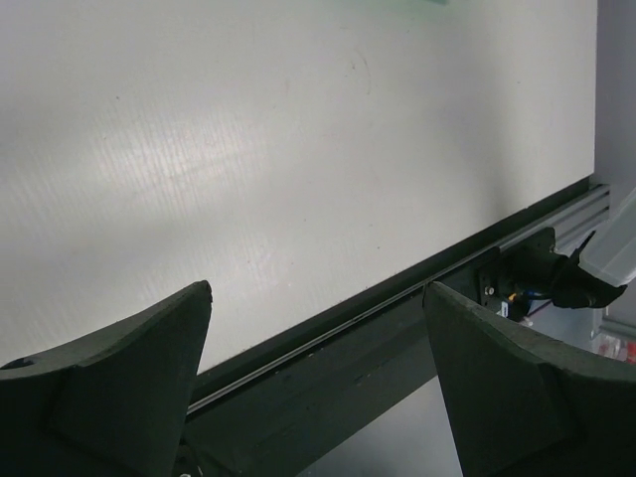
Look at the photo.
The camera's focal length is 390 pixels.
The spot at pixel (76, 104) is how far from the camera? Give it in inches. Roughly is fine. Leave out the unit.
10
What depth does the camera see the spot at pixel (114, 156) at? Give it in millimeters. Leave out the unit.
284
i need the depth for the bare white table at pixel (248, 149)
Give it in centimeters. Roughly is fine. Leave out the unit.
34
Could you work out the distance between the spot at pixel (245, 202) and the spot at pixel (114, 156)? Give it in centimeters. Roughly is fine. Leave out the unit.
11
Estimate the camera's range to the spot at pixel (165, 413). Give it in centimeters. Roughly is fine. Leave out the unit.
11
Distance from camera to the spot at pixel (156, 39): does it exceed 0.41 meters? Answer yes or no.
No
